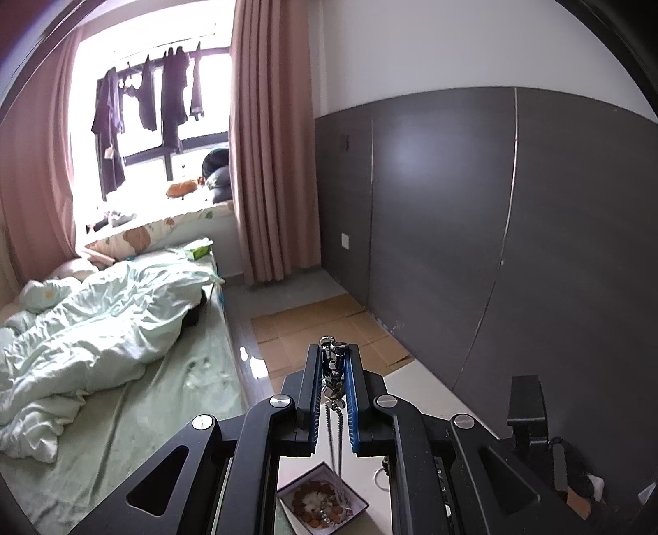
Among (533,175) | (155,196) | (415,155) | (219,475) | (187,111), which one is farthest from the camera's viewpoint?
(155,196)

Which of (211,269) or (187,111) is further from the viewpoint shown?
(187,111)

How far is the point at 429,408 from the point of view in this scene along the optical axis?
1.590ft

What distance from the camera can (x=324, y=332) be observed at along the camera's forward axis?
4.552ft

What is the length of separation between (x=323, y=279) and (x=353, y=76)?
1.416 m

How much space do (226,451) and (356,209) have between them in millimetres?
1395

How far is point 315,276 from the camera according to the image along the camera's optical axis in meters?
1.942

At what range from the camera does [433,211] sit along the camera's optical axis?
866 millimetres

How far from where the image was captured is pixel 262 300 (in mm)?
1683

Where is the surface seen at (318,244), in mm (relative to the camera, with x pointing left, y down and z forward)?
(94, -314, 1882)

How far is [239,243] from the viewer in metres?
1.704

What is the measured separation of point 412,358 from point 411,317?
211mm

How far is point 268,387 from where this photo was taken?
1067 millimetres

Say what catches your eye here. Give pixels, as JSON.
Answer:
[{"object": "thin ring", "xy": [381, 478]}]

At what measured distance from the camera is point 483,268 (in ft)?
2.375

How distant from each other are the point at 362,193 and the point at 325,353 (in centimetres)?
127.0

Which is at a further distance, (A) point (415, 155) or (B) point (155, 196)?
(B) point (155, 196)

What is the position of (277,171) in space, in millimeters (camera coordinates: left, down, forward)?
(338, -725, 1467)
